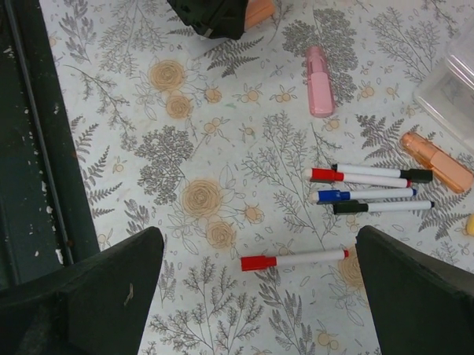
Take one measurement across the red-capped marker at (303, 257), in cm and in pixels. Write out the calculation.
True span ≈ 10.5 cm
Opposite edges: (241, 264), (348, 253)
Span in pixels = √((348 - 241)² + (264 - 253)²) = 108 px
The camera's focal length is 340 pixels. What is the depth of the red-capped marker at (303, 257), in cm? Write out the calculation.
Depth = focal length × true span / span in pixels = 340 × 10.5 / 108 = 33.1 cm
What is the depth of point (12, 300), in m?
0.071
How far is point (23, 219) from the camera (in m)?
0.331
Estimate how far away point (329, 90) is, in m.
0.368
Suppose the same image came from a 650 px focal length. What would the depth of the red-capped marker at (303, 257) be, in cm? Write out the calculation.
Depth = focal length × true span / span in pixels = 650 × 10.5 / 108 = 63.2 cm
